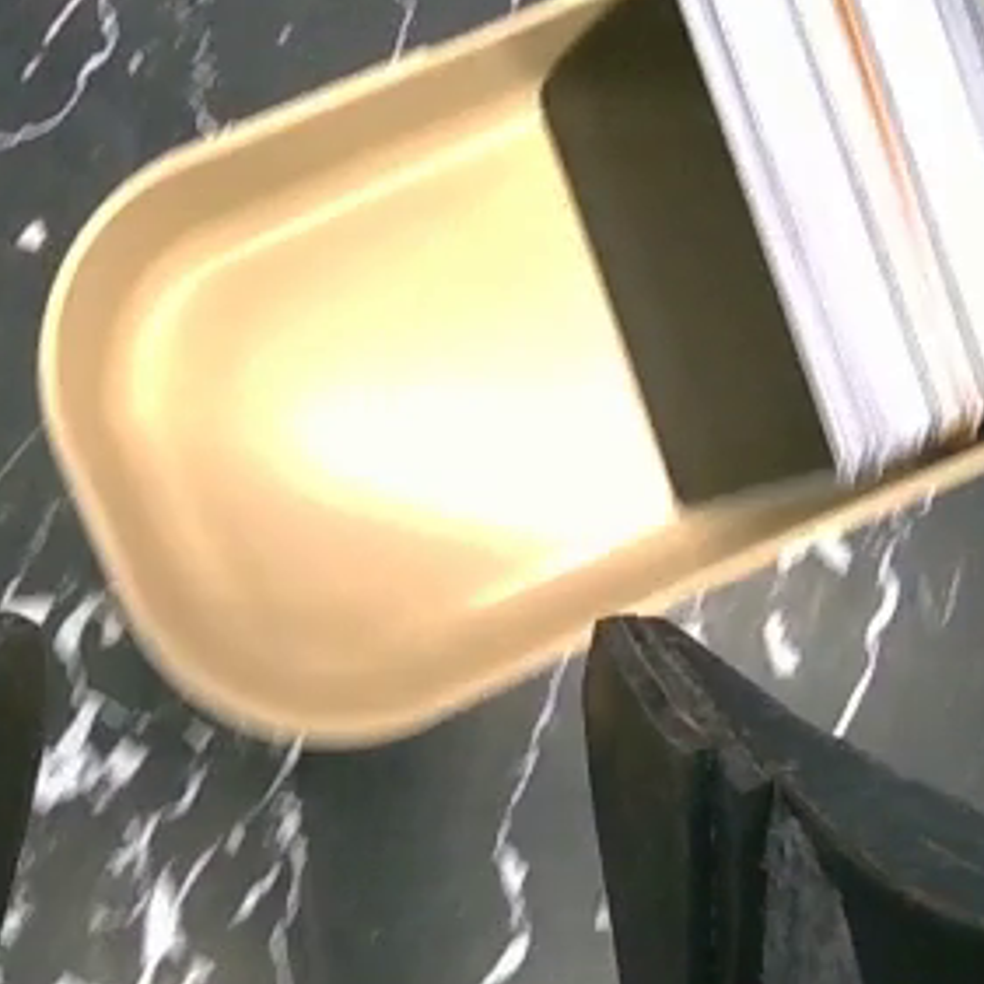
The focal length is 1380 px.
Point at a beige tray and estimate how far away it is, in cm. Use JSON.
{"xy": [351, 425], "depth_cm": 26.4}
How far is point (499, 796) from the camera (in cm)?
26.7
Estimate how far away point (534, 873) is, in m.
0.266
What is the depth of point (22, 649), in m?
0.141
